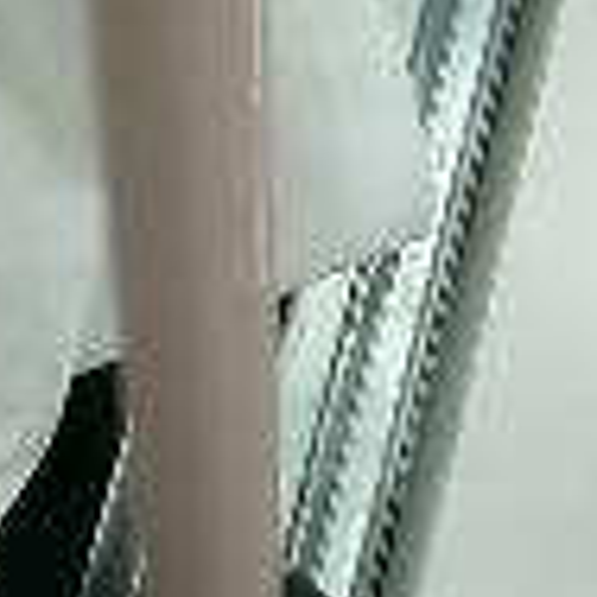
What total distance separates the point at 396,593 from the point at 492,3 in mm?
135

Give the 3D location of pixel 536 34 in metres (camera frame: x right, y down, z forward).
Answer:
(0.054, -0.060, 0.355)

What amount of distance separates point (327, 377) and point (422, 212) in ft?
0.132

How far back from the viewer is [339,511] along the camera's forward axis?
322 millimetres

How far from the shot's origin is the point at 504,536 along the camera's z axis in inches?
12.97

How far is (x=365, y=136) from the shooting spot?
31.6 cm

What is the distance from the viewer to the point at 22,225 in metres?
0.262

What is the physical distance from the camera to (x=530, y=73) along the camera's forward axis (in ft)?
1.154

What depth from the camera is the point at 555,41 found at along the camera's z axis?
35.3 cm

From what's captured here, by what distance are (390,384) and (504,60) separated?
0.264ft

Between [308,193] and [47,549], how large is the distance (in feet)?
0.292

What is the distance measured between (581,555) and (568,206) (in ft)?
0.256

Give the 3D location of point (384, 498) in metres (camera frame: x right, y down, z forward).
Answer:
(0.018, 0.043, 0.326)

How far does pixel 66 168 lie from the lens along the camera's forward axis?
26.8 centimetres

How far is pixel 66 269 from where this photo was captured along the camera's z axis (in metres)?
0.267

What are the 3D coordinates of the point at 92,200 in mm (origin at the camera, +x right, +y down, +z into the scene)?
(-37, -17, 271)

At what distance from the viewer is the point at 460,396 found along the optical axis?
13.04 inches
